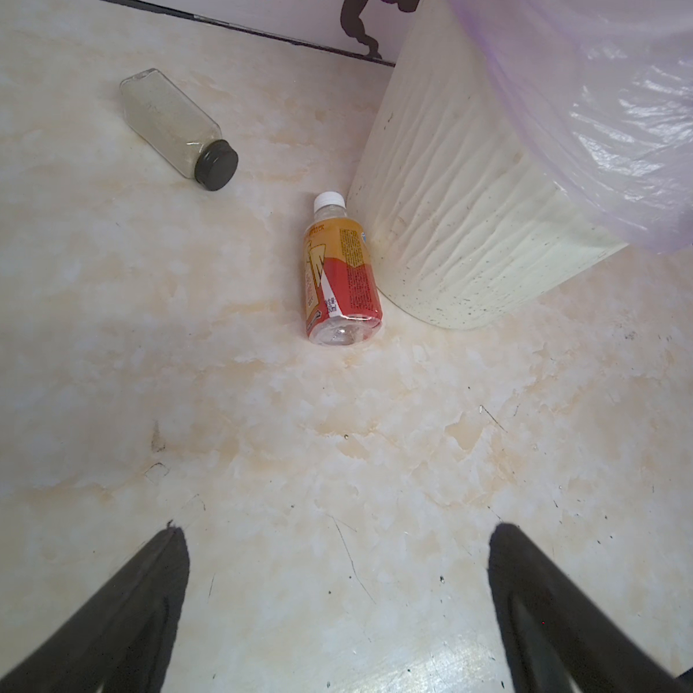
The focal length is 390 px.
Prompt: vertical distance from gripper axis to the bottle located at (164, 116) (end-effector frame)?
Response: Up by 9.4 cm

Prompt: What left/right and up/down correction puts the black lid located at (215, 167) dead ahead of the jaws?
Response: Left by 10.4 cm, up by 5.7 cm

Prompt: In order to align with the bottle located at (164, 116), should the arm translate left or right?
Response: Left

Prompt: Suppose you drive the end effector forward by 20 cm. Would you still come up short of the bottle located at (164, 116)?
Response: Yes

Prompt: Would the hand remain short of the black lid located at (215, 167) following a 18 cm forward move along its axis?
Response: Yes

